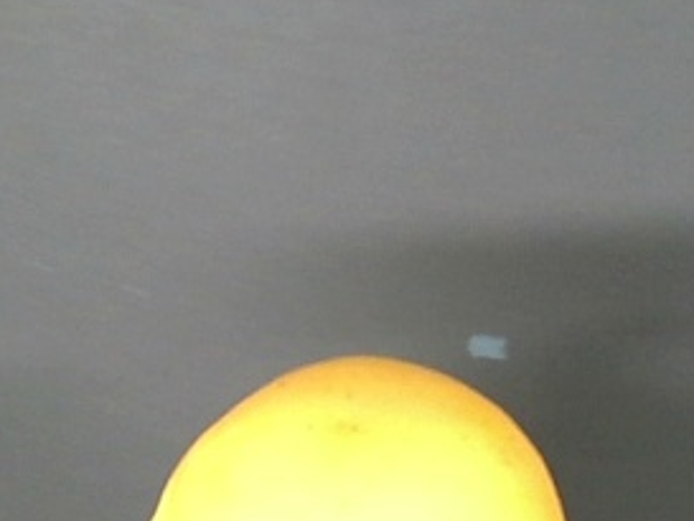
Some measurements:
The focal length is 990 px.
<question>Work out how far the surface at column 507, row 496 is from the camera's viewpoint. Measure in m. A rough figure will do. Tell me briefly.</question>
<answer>The z-distance from the camera to the surface at column 507, row 496 is 0.13 m.</answer>
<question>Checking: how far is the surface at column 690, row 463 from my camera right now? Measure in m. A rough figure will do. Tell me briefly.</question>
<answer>The camera sees the surface at column 690, row 463 at a depth of 0.28 m.</answer>
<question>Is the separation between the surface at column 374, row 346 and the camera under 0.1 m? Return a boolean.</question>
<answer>False</answer>
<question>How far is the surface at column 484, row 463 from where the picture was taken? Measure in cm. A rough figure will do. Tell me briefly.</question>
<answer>The distance between the lens and the surface at column 484, row 463 is 13 cm.</answer>
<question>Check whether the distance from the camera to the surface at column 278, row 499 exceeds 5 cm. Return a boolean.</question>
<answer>True</answer>
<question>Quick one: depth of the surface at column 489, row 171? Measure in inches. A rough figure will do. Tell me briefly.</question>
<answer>The surface at column 489, row 171 sits 11 in from the camera.</answer>
